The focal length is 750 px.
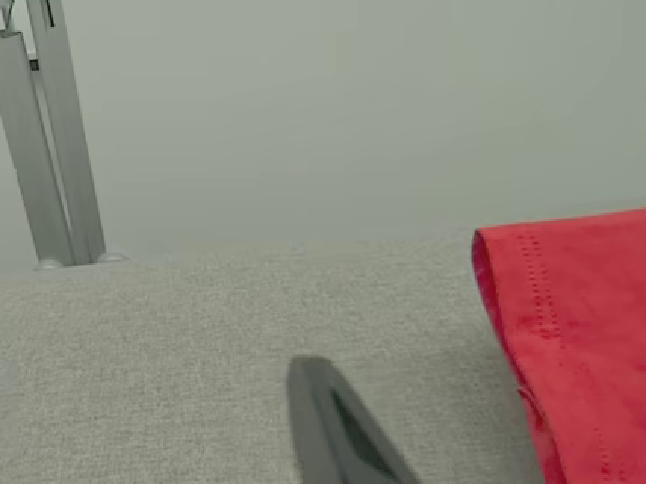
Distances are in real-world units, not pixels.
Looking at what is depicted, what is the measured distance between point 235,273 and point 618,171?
0.493 m

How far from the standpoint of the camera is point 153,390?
31.7 centimetres

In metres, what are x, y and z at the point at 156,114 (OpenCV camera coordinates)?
(-0.154, -0.121, 0.705)

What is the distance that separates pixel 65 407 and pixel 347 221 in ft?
1.633

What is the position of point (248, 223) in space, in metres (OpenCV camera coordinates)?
(-0.074, -0.019, 0.764)

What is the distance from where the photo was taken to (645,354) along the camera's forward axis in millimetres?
267

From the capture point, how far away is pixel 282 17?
0.691 meters

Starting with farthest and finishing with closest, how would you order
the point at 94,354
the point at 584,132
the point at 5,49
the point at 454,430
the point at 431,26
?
the point at 584,132 → the point at 431,26 → the point at 5,49 → the point at 94,354 → the point at 454,430

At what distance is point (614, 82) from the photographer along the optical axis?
765 millimetres

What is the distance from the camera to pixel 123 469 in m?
0.271

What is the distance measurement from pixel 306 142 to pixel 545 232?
45.8cm

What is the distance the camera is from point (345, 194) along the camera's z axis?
0.768m

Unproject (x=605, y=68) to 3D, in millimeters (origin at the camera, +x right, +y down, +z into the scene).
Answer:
(236, -147, 758)

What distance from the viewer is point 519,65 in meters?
0.744

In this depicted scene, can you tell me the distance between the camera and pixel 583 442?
0.242 m

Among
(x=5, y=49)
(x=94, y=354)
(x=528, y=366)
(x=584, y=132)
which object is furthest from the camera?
(x=584, y=132)

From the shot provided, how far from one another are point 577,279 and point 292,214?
496mm

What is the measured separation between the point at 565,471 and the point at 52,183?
59.8 cm

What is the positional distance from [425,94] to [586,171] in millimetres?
174

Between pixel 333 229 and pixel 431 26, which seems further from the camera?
pixel 333 229

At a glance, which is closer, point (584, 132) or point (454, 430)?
point (454, 430)

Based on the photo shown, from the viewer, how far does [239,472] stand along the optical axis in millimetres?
272
